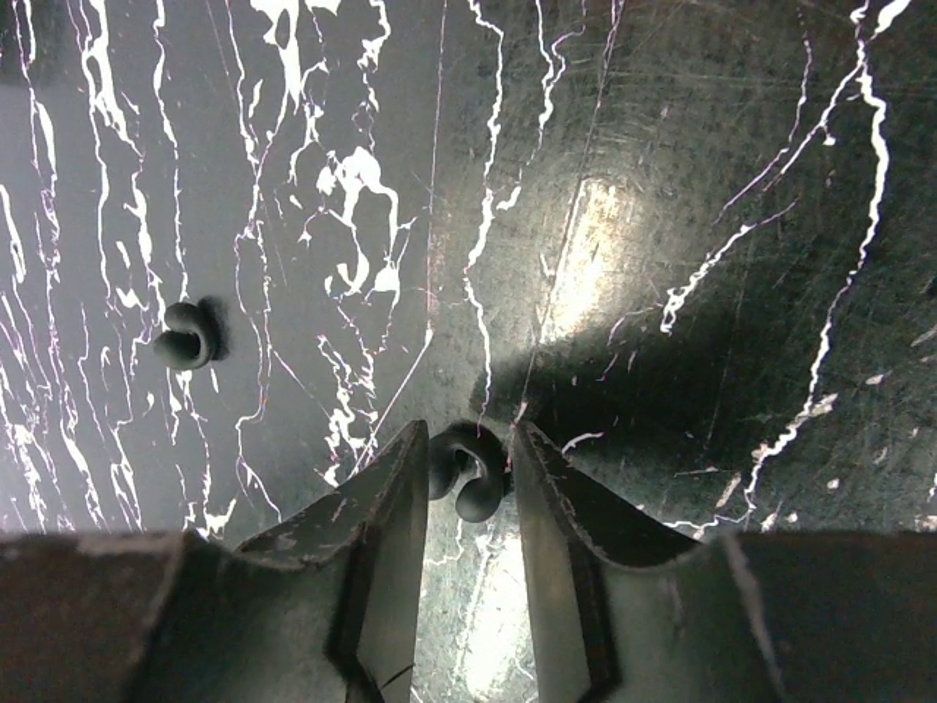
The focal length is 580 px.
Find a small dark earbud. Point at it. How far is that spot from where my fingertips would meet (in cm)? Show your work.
Where the fingertips would meet: at (467, 432), depth ~ 14.9 cm
Small dark earbud: at (466, 445), depth ~ 15.8 cm
Ahead = object depth - fingertip depth = 15.8 - 14.9 = 0.9 cm
Right of the fingertips ~ 0.0 cm
Down from the fingertips ~ 0.5 cm
Straight-line distance = sqrt(ahead**2 + right**2 + down**2) = sqrt(0.9**2 + 0.0**2 + 0.5**2) = 1.0 cm
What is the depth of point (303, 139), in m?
0.165
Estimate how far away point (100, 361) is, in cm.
28.3
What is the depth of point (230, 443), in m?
0.237
